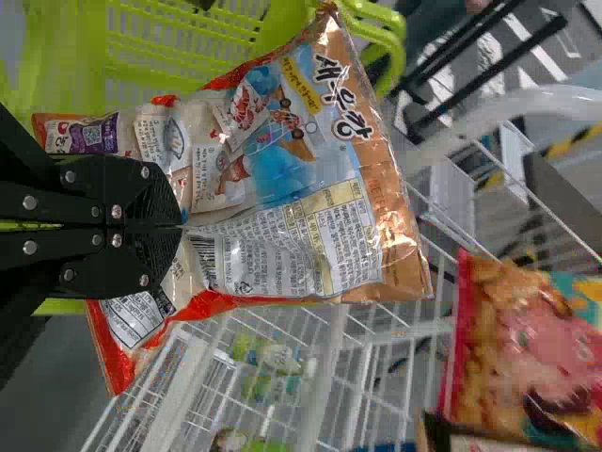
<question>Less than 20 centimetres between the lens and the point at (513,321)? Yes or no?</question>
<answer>No.</answer>
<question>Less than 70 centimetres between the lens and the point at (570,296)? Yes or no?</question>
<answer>Yes.</answer>
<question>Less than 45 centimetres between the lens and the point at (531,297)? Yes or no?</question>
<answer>Yes.</answer>
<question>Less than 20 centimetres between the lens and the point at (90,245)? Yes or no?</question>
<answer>Yes.</answer>
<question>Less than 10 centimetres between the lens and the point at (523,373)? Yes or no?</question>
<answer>No.</answer>
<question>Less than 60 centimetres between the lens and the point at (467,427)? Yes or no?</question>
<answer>Yes.</answer>
